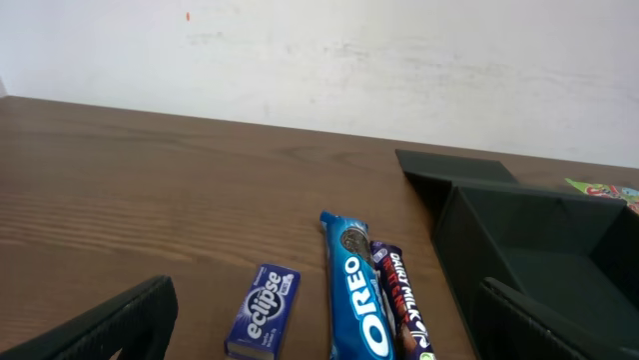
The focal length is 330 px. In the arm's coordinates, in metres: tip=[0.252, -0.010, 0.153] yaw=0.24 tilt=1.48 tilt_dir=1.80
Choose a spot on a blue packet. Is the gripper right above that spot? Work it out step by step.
Blue packet: at (362, 339)
Spot straight below the gripper: below the picture
Offset right in the picture ≈ 0.047 m
Offset up in the picture ≈ 0.073 m
Picture right, in the arm's axes = (cos(yaw), sin(yaw)) = (cos(0.24), sin(0.24)) = (0.971, 0.238)
Picture up, in the arm's axes = (-sin(yaw), cos(yaw)) = (-0.238, 0.971)
Move = offset right × picture right + offset up × picture up = 0.047 × (0.971, 0.238) + 0.073 × (-0.238, 0.971) = (0.028, 0.082) m
New position = tip + move = (0.252, -0.010) + (0.028, 0.082) = (0.280, 0.072) m
Distance to move = √(0.028² + 0.082²) = 0.087 m
Lined up (within 0.02 m)? 0.087 ≥ 0.02, so no
